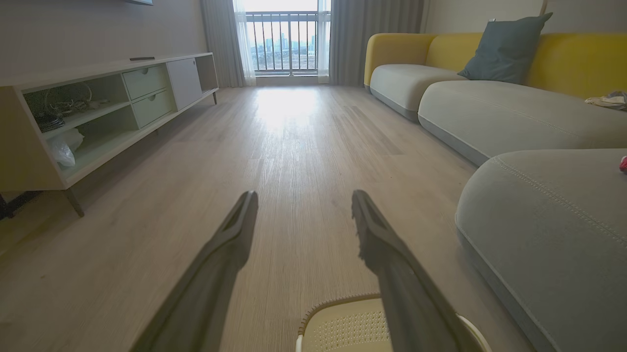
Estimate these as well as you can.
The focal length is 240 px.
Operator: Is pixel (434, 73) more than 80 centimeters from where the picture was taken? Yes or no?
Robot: Yes.
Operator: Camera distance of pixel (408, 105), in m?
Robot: Roughly 1.825 meters.
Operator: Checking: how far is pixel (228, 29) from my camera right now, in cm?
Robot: Roughly 298.9 centimeters.
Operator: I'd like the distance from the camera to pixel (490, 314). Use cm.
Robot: Roughly 57.8 centimeters.
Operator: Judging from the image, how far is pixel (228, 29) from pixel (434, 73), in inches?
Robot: Roughly 98.8 inches.
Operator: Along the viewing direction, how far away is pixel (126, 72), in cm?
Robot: Roughly 113.3 centimeters.
